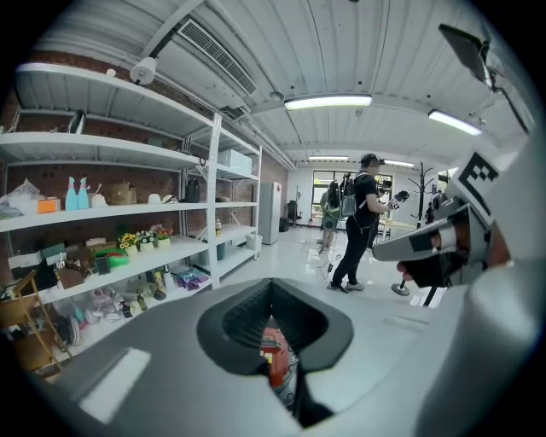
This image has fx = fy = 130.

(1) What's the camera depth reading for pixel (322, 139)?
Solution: approximately 3.09m
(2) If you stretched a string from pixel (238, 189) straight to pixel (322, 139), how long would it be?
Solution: approximately 2.68m
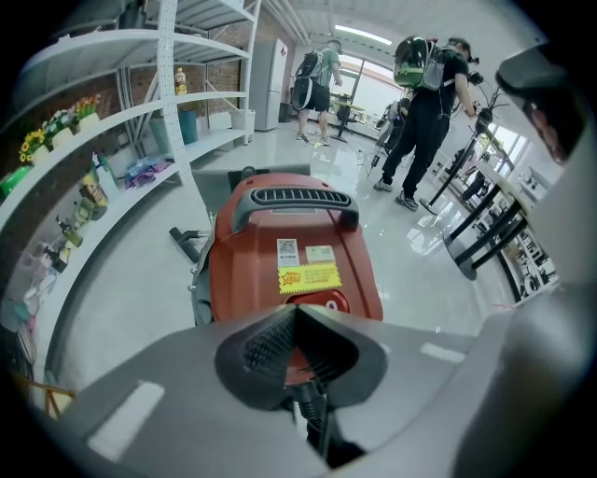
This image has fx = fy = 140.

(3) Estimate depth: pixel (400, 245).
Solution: approximately 0.82m
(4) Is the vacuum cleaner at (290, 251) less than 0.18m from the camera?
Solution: yes
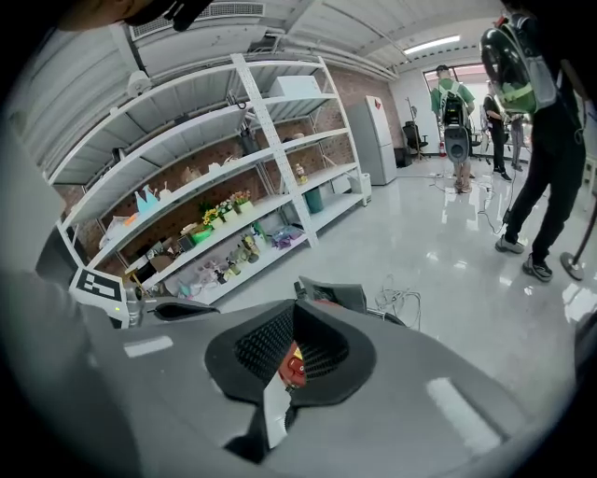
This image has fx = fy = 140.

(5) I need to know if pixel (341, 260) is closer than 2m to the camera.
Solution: yes
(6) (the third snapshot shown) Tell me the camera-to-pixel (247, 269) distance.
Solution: approximately 1.20m
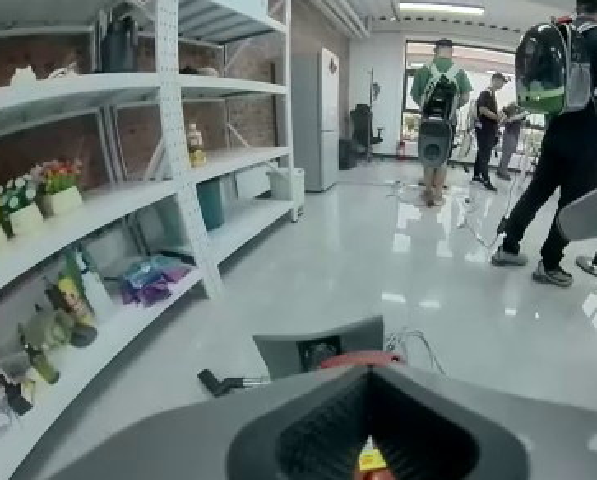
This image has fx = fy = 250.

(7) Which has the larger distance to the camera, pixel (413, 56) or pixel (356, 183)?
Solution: pixel (413, 56)
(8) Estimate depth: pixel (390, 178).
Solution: approximately 3.28m
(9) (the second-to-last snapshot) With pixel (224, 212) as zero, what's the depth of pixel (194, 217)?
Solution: approximately 0.21m
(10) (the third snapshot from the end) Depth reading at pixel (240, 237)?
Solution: approximately 0.14m
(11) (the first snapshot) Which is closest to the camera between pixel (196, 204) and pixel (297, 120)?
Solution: pixel (196, 204)
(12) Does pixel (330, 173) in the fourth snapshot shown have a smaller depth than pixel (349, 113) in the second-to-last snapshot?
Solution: no
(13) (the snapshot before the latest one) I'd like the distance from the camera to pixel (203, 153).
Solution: approximately 1.21m
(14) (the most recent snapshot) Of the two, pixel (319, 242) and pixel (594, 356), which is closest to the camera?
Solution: pixel (594, 356)
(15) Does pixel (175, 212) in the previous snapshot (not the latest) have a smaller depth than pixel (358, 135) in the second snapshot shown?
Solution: yes
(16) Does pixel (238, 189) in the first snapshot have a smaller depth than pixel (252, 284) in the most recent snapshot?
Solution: no
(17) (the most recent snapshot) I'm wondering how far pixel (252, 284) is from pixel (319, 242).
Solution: approximately 0.56m
